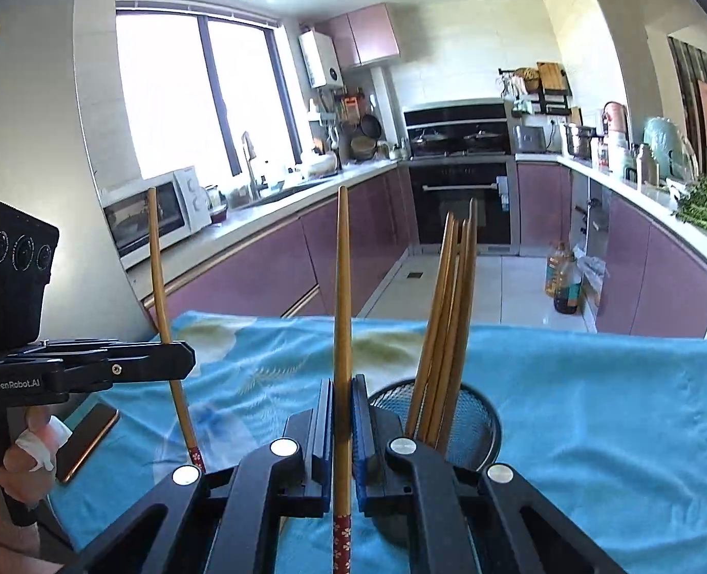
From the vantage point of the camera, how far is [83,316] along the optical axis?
42.1 cm

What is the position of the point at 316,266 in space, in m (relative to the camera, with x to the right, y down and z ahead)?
(-0.157, -0.087, 1.343)

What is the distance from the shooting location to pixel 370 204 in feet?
6.275

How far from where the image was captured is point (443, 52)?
214.3 centimetres

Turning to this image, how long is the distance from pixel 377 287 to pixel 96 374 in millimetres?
1936

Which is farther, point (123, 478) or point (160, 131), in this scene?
point (160, 131)

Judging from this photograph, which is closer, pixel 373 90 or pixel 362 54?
pixel 362 54

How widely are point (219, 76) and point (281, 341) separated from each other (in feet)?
6.567

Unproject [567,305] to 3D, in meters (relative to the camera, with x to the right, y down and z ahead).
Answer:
(1.220, 0.082, 1.486)

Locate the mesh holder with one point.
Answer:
(475, 416)

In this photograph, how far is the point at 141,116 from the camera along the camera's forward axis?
3.693 ft

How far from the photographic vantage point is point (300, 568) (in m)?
0.156

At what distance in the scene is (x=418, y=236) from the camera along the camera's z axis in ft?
8.297

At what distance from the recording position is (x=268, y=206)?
122.5 centimetres

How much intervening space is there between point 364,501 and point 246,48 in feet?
8.557

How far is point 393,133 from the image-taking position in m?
2.645

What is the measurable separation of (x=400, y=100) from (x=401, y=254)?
147.9cm

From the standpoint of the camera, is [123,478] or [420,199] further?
[420,199]

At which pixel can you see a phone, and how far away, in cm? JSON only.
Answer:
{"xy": [88, 439], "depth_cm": 27.9}
